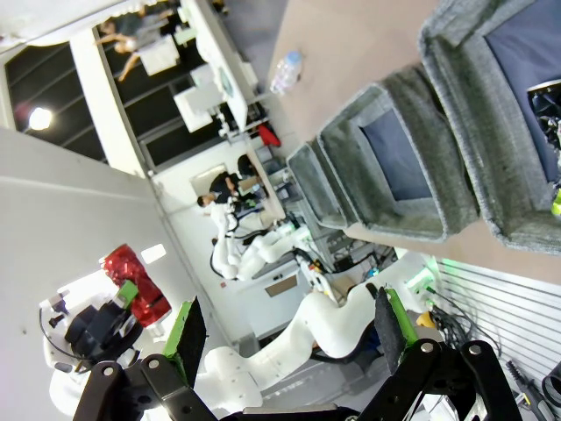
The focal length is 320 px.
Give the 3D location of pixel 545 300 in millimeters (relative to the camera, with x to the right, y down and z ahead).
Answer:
(504, 150, 434)

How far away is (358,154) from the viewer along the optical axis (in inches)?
24.55

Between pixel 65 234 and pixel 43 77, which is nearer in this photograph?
pixel 65 234

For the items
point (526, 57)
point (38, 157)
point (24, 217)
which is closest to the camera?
point (526, 57)

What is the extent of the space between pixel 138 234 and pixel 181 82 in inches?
127.93

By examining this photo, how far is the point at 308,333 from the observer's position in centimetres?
84.3

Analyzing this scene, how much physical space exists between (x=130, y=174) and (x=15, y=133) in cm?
288.0

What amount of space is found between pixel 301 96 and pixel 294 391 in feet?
12.741

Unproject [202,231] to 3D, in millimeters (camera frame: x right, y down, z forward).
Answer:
(-1375, 219, 5872)

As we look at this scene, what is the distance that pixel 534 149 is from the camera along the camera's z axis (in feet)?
0.781

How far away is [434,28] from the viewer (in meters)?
0.230

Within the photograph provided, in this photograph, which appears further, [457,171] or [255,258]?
[255,258]

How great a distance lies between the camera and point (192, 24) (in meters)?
1.866

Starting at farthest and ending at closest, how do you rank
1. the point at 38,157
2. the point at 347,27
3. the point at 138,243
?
1. the point at 138,243
2. the point at 38,157
3. the point at 347,27

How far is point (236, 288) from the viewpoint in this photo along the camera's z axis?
5.864 meters

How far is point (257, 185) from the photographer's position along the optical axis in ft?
8.492

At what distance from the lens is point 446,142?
1.139 ft

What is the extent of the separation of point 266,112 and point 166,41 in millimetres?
2247

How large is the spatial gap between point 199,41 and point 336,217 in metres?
1.705

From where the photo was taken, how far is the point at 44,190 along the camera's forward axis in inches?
88.48

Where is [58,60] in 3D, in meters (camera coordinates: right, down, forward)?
(-4.204, -3.080, 4.589)

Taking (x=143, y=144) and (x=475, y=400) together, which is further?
(x=143, y=144)

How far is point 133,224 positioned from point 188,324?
14.540 ft
